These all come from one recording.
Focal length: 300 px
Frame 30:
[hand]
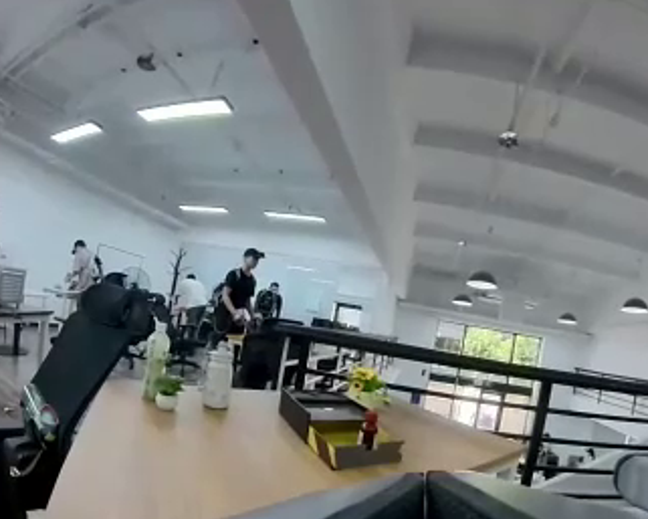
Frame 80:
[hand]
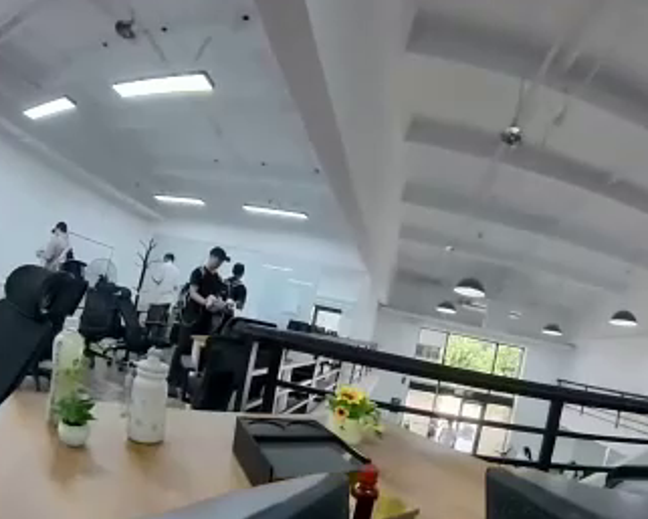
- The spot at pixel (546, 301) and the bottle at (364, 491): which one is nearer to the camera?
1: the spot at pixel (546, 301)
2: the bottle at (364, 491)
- 2
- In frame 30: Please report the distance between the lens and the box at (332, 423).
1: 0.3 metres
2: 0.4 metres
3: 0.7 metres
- 3
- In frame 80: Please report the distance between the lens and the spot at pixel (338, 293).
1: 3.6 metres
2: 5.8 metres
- 2
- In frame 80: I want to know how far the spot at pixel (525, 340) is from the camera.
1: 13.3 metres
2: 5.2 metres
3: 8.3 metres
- 2
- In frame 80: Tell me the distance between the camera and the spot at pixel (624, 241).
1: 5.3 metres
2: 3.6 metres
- 2
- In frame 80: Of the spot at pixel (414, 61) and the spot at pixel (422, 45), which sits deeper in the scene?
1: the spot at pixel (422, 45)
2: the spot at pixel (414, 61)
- 2
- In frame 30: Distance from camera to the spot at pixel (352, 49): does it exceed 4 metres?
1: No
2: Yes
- 1
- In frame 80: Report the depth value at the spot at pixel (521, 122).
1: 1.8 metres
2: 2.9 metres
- 2
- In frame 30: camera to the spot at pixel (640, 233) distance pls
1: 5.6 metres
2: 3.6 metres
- 2
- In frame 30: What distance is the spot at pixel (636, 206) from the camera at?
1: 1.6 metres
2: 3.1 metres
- 2
